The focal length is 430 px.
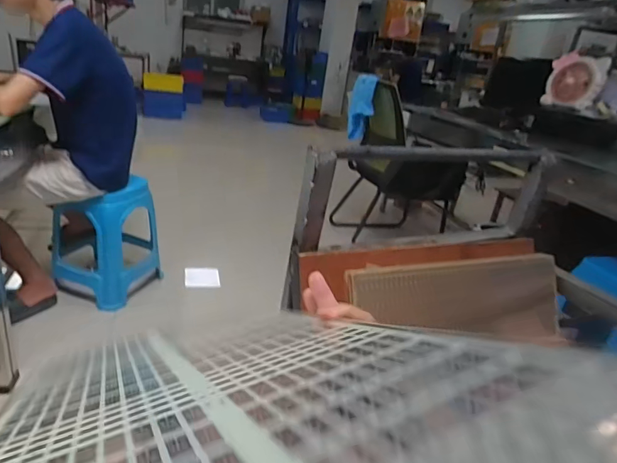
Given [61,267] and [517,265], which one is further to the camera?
[61,267]

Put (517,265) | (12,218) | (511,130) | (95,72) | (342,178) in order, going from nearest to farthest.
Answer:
1. (517,265)
2. (95,72)
3. (12,218)
4. (511,130)
5. (342,178)

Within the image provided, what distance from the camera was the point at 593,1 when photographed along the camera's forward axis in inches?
64.52

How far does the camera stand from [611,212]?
1.905 m

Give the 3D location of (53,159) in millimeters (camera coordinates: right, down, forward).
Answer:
(-850, -241, 1370)

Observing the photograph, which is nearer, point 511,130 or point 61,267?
point 61,267

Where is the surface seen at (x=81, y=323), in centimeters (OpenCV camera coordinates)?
(-89.9, 36.4, 164.8)

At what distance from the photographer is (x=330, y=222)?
277.5 cm

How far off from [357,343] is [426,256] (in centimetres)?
71.6

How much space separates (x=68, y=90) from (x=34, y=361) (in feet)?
3.427

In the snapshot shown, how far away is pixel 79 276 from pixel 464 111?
7.635 feet

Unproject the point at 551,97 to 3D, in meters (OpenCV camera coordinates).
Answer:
(1.066, -0.593, 1.992)

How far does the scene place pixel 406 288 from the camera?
125.6 centimetres

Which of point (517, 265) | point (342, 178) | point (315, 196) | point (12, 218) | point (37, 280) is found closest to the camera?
point (315, 196)

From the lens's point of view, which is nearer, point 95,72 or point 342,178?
point 95,72

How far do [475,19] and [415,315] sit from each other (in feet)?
6.027

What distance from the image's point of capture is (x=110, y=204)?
155.0 centimetres

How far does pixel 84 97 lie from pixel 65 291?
2.567ft

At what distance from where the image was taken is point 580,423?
110.5 centimetres

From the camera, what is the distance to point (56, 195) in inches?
54.56

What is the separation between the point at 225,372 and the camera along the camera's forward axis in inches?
10.08

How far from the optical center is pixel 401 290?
1.273 m

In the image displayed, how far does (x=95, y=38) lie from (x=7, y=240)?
78.2 centimetres
